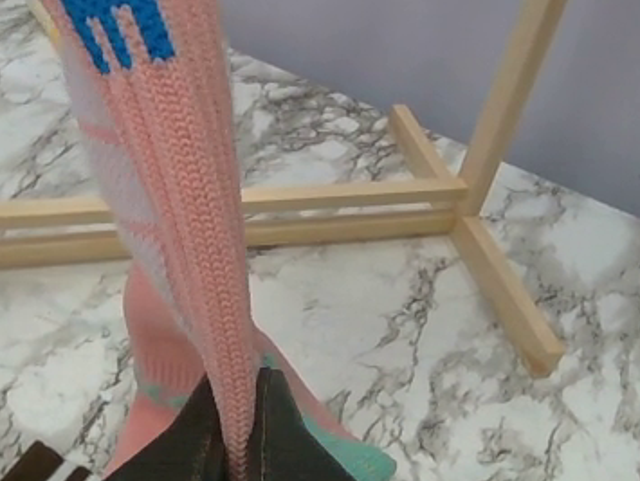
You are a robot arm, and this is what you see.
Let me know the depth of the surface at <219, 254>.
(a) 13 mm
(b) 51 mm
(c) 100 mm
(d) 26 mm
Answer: (c)
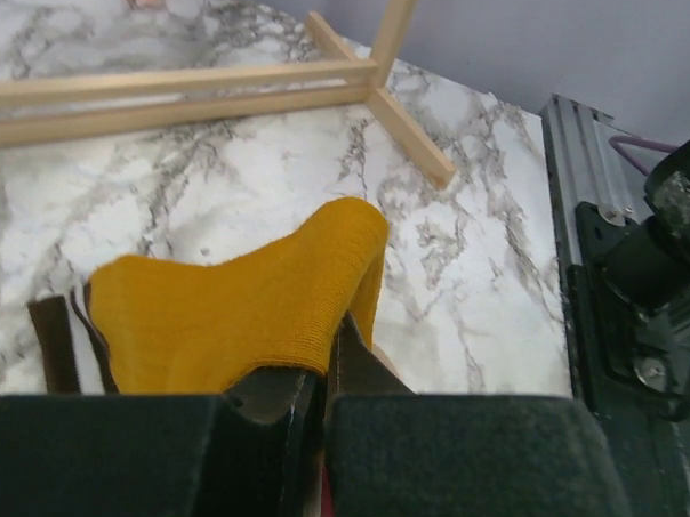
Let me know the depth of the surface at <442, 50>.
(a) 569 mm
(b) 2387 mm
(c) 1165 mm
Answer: (a)
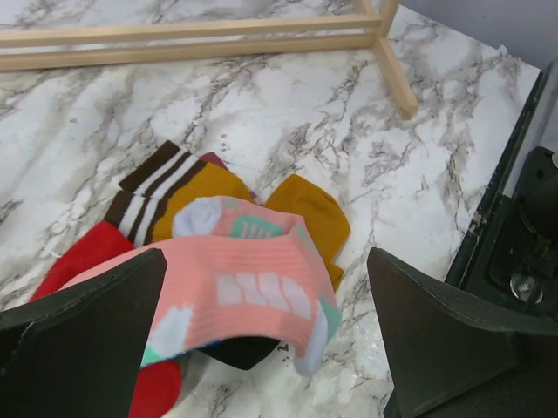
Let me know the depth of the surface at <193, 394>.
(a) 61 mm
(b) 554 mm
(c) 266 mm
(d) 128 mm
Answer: (c)
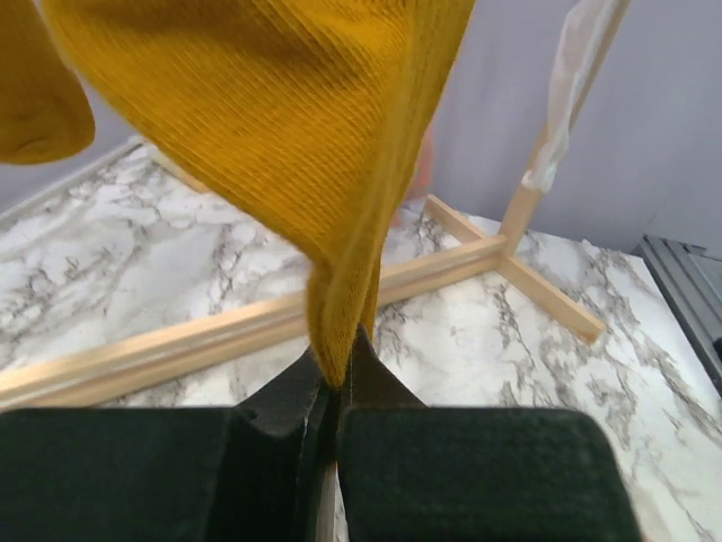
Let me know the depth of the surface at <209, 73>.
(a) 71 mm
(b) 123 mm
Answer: (a)
